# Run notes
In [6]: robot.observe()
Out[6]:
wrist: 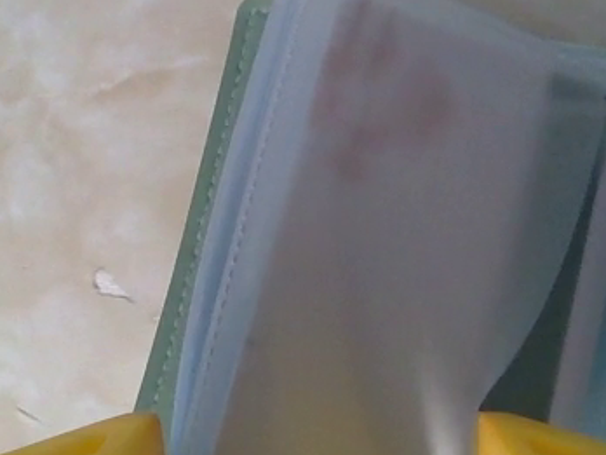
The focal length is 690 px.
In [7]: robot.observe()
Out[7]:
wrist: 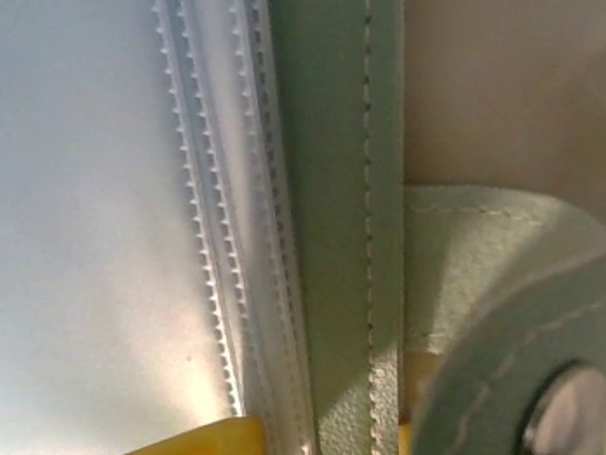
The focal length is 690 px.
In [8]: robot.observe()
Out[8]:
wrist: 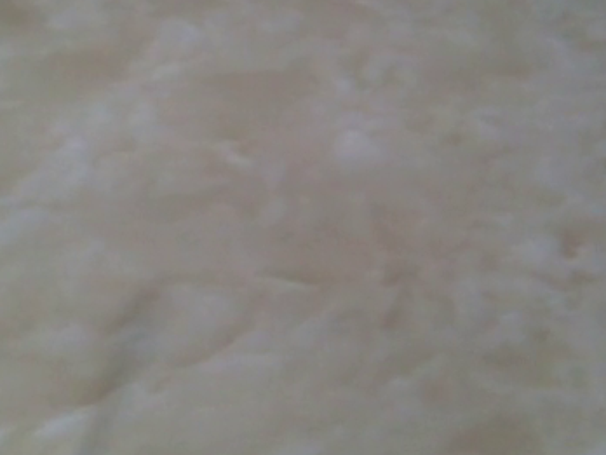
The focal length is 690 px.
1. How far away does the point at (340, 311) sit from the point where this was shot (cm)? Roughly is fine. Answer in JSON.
{"value_cm": 24}
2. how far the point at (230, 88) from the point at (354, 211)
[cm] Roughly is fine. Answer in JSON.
{"value_cm": 8}
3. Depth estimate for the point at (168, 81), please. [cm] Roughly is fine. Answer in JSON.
{"value_cm": 30}
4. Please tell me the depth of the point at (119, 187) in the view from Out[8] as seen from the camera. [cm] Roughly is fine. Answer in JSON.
{"value_cm": 27}
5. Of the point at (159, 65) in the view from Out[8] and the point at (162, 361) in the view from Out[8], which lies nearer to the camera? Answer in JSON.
{"value": "point at (162, 361) in the view from Out[8]"}
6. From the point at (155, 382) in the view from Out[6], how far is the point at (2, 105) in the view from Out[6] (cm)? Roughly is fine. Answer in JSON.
{"value_cm": 8}
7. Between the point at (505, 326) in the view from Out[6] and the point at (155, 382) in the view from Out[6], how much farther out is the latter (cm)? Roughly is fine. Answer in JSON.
{"value_cm": 6}
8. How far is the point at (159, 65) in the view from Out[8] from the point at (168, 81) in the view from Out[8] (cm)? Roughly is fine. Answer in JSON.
{"value_cm": 1}
